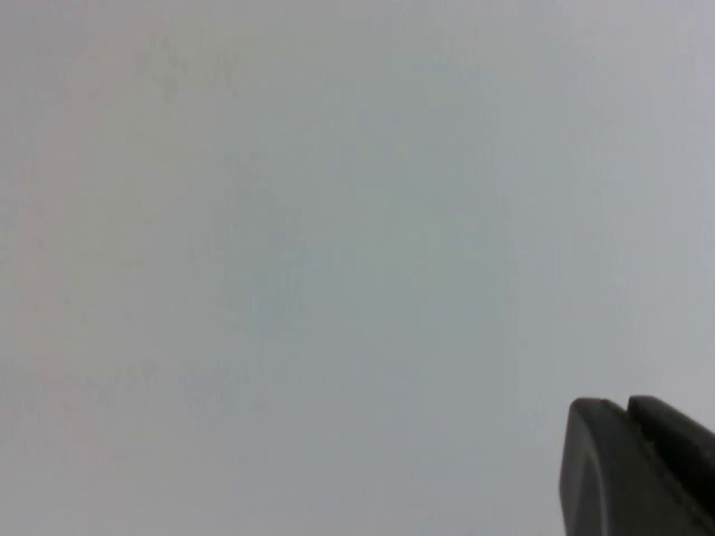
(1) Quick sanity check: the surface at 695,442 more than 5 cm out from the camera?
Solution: yes
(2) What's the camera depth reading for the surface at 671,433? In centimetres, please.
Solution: around 9.6 cm
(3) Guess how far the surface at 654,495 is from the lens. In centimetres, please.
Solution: around 8.0 cm
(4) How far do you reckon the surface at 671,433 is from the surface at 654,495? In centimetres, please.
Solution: around 1.9 cm
